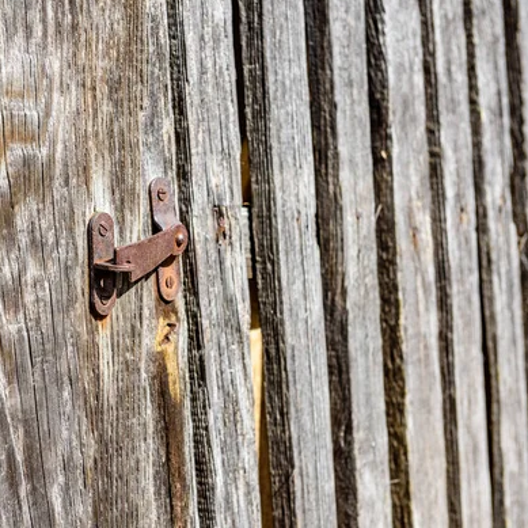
For my lab report, what is the width of the metal hasp plate located at <137, 251>? 8.4 cm
From the camera, how far is the metal hasp plate located at <137, 251>? 90.9 cm
